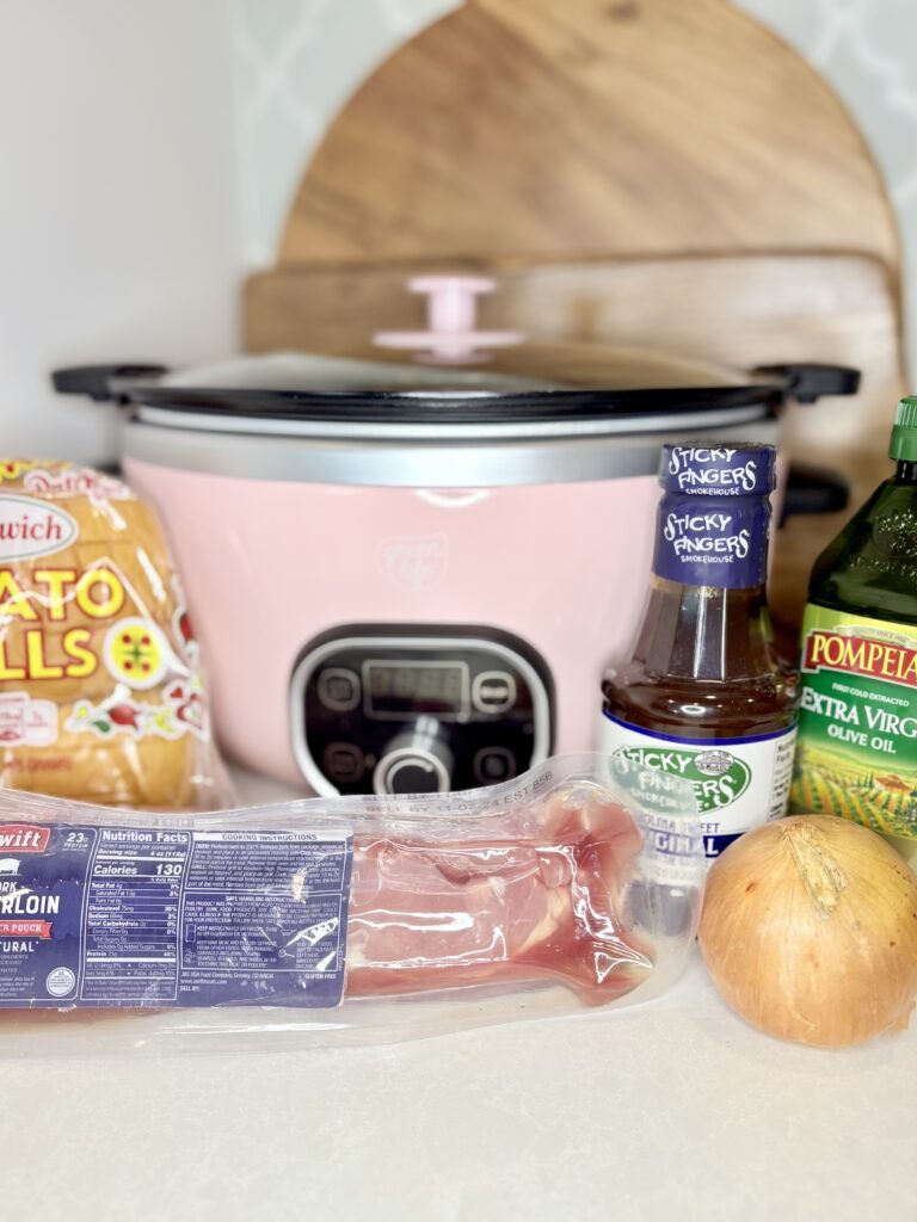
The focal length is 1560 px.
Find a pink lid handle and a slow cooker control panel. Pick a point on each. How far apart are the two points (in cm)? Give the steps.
Pink lid handle: at (449, 322), depth: about 87.7 cm
Slow cooker control panel: at (417, 710), depth: about 80.2 cm
Difference in the image plane: about 21.4 cm
Depth difference = 87.7 - 80.2 = 7.5 cm
Total distance = sqrt(difference in the image plane^2 + depth difference^2) = sqrt(21.4^2 + 7.5^2) = 22.7 cm
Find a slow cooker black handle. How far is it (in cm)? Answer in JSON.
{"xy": [100, 380], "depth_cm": 92.1}
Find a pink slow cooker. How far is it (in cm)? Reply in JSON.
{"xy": [416, 549], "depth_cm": 77.3}
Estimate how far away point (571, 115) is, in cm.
104.2
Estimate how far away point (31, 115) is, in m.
0.936
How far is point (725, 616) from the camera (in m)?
0.739
